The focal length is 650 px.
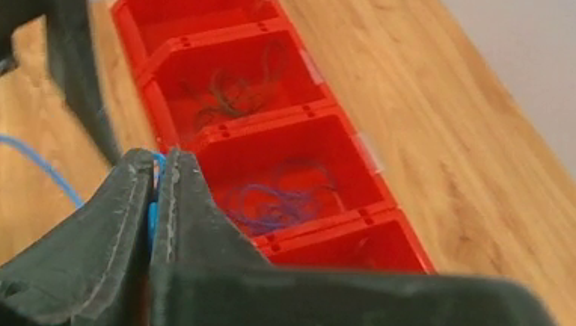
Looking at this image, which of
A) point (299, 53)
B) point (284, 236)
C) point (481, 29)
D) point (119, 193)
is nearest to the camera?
point (119, 193)

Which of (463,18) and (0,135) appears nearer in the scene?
(0,135)

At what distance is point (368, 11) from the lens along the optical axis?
2.835ft

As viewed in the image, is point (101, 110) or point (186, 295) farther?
point (101, 110)

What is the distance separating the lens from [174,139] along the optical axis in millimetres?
643

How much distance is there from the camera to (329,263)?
61.8 cm

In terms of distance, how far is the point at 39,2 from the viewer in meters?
0.30

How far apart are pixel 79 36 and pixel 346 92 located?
1.651 ft

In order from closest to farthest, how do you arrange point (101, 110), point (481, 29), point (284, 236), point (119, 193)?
point (119, 193) → point (101, 110) → point (284, 236) → point (481, 29)

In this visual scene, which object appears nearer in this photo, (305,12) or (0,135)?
(0,135)

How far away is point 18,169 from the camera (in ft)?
2.11

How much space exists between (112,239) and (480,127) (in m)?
0.73

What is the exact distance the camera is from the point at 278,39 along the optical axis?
714 mm

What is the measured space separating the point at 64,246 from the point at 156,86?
0.60 meters

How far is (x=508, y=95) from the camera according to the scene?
0.82 m

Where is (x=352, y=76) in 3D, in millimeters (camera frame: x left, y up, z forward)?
(-74, 105, 794)

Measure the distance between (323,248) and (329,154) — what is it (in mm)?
127

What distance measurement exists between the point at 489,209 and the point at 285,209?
0.703 ft

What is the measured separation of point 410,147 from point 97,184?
0.35 m

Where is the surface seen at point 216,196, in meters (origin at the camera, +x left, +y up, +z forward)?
(0.074, -0.034, 0.666)

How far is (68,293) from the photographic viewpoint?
0.07 meters

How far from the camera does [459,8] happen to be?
869 millimetres

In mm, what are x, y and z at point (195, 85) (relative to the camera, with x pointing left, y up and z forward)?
(105, 87, 718)
